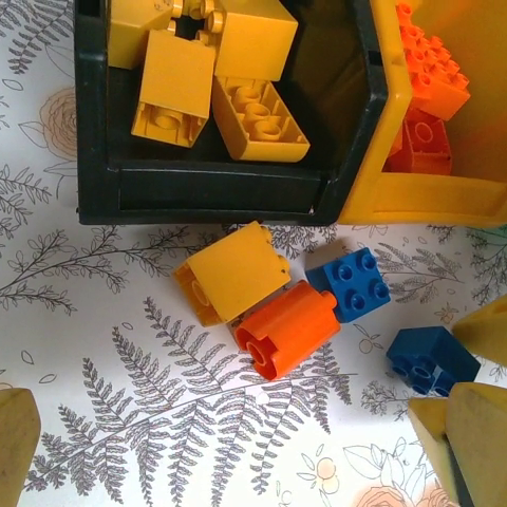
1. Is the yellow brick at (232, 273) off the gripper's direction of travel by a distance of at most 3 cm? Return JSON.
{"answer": true}
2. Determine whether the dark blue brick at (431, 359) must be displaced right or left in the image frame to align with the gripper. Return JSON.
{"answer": "left"}
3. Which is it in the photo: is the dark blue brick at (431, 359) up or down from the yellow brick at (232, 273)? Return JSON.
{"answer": "down"}
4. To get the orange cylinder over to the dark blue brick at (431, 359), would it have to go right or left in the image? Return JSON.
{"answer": "right"}
